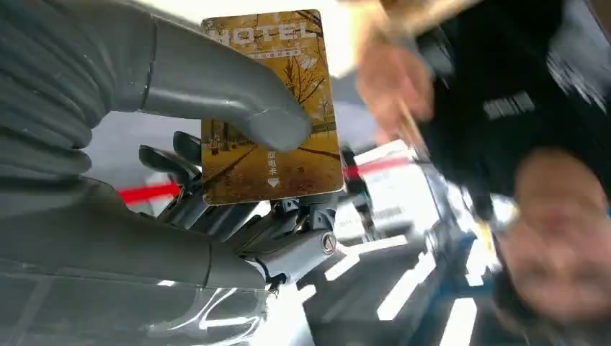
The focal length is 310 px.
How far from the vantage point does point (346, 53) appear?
22.99 inches
